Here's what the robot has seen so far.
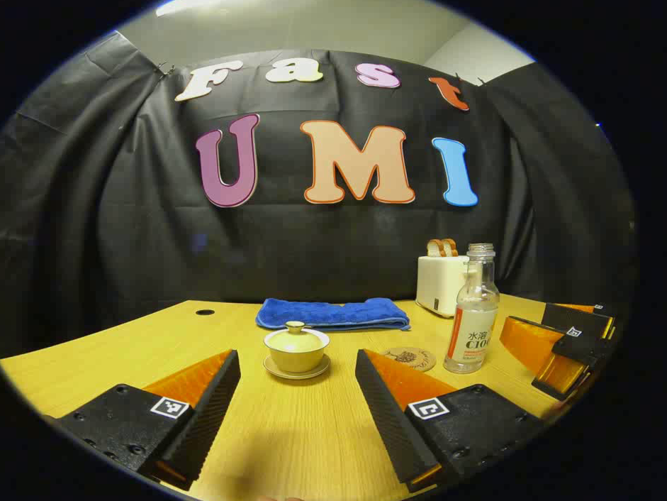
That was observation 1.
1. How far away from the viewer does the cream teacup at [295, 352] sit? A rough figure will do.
It's about 24 centimeters away.
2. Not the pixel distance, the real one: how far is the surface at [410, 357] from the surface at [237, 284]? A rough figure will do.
It comes to 55 centimeters.
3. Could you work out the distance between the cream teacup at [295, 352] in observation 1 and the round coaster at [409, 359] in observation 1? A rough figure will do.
Best guess: 18 centimeters.
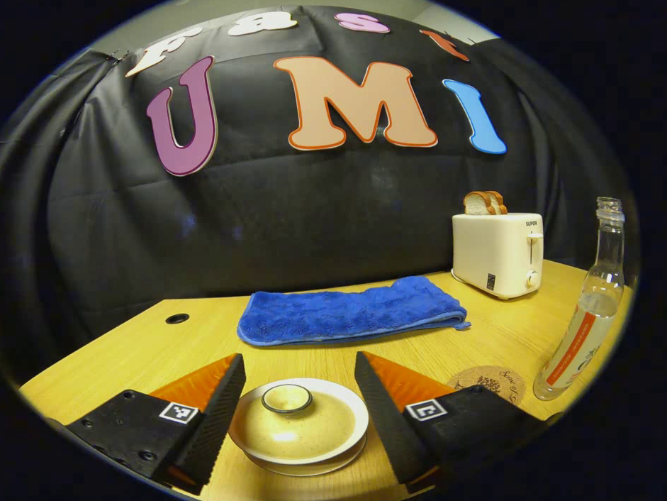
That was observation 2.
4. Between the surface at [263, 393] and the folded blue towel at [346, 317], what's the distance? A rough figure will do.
Somewhere around 17 centimeters.
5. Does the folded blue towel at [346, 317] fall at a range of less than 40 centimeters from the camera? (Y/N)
Y
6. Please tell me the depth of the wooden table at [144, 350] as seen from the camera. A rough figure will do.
I'd estimate 22 centimeters.
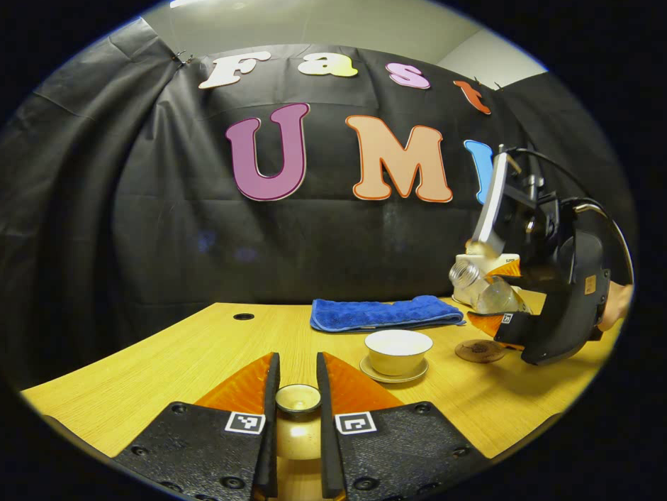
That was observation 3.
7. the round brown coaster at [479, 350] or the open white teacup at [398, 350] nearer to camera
Looks like the open white teacup.
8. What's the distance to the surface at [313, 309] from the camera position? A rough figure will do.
About 51 centimeters from the camera.
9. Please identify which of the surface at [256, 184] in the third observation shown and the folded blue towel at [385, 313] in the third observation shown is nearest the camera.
The folded blue towel at [385, 313] in the third observation shown is closer to the camera.
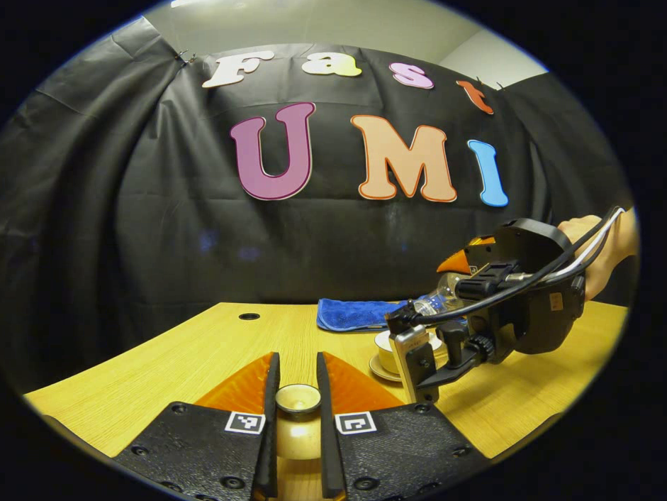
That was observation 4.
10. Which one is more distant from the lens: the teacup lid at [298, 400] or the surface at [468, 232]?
The surface at [468, 232].
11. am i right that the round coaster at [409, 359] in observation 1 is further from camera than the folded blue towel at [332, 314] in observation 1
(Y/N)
N
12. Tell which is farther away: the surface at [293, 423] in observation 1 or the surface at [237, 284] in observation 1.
The surface at [237, 284] in observation 1 is more distant.
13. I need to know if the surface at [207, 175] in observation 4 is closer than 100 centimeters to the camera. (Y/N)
Y
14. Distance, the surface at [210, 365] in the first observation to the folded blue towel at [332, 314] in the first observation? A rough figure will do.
Looks like 36 centimeters.
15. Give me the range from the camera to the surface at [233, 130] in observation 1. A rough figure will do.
Estimated at 52 centimeters.
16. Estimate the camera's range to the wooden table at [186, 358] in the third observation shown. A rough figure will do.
25 centimeters.
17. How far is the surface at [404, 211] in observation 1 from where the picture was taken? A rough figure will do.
Around 66 centimeters.
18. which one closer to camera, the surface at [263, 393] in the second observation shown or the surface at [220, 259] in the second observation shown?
Should be the surface at [263, 393] in the second observation shown.
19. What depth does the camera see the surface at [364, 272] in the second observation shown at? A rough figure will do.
Looks like 51 centimeters.
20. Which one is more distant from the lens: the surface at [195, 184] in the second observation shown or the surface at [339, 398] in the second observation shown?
The surface at [195, 184] in the second observation shown is deeper.
